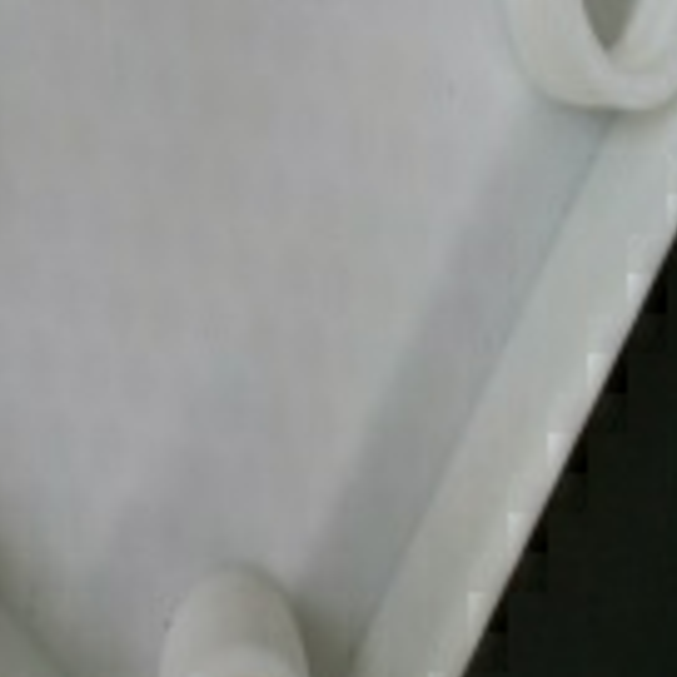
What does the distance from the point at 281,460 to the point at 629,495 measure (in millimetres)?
81

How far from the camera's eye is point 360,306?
16.7cm

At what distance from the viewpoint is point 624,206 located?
0.519ft

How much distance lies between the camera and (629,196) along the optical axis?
158 mm

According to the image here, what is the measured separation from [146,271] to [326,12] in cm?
4.7

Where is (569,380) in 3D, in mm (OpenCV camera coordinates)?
(43, 5, 153)

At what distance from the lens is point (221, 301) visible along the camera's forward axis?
0.162 m

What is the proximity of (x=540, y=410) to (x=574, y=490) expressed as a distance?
0.033 metres

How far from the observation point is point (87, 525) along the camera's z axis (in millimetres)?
160

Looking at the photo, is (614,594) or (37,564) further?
(614,594)

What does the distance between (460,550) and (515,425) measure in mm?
18

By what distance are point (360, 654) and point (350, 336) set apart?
40mm

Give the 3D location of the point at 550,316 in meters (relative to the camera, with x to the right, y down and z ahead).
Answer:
(0.043, -0.003, 0.165)

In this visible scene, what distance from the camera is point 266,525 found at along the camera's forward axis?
0.552 ft

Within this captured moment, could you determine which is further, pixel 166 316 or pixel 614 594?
pixel 614 594

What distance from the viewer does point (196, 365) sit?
16.2 centimetres

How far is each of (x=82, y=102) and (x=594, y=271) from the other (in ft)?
0.336

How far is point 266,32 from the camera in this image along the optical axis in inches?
6.23

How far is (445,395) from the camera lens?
0.173m

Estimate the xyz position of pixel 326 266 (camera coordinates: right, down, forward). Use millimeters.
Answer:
(-3, -9, 165)

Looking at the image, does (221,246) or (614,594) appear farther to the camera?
(614,594)
